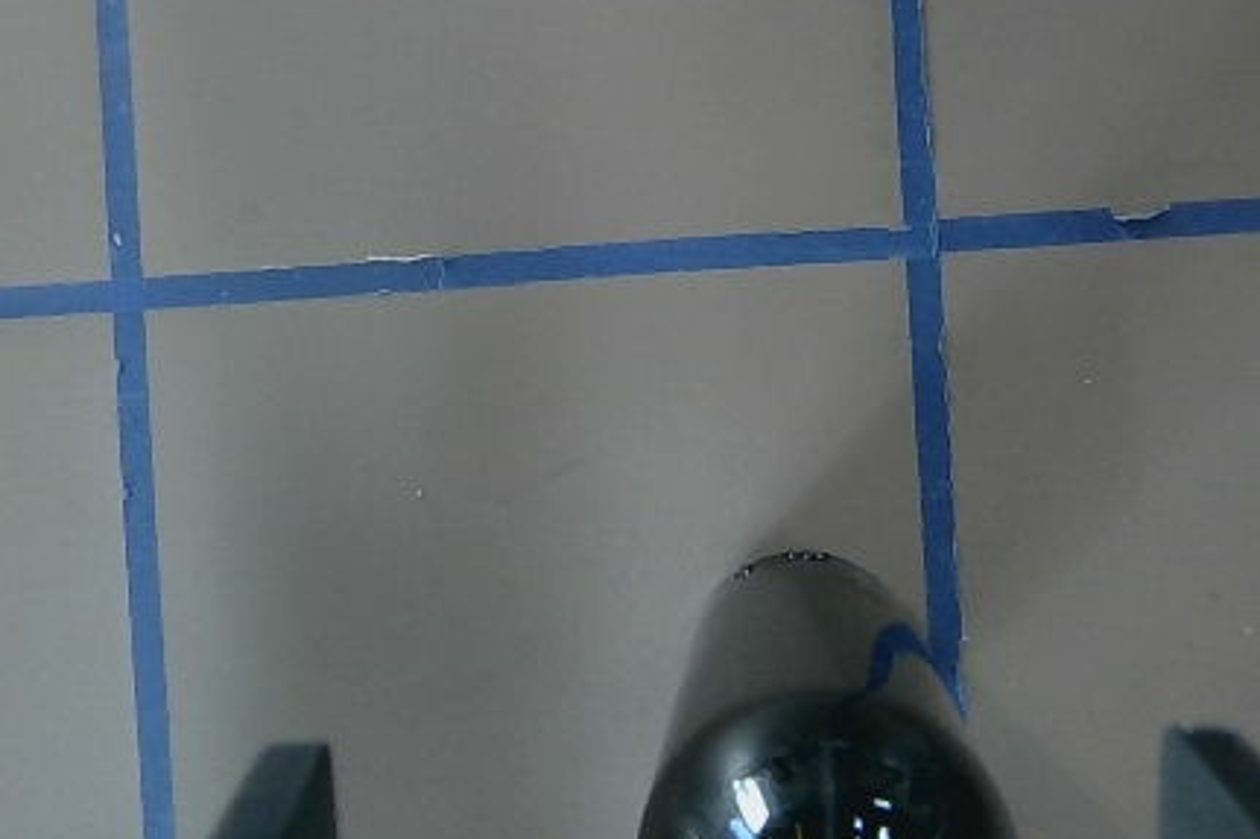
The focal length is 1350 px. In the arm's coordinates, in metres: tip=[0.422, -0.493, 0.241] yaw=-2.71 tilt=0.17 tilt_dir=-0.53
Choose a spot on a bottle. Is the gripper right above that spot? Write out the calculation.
Bottle: pixel (822, 828)
Going straight down, the gripper lands at: (764, 502)
Gap right in the picture: about 0.011 m
Gap up in the picture: about -0.035 m
Picture right, in the arm's axes = (cos(yaw), sin(yaw)) = (cos(-2.71), sin(-2.71)) = (-0.908, -0.418)
Picture up, in the arm's axes = (-sin(yaw), cos(yaw)) = (0.418, -0.908)
Move = gap right * picture right + gap up * picture up = 0.011 * (-0.908, -0.418) + (-0.035) * (0.418, -0.908) = (-0.025, 0.027) m
Target = tip + move = (0.422, -0.493) + (-0.025, 0.027) = (0.397, -0.466) m
Length of the move = sqrt((-0.025)^2 + 0.027^2) = 0.037 m
Lined up (within 0.02 m)? 0.037 >= 0.02, so no
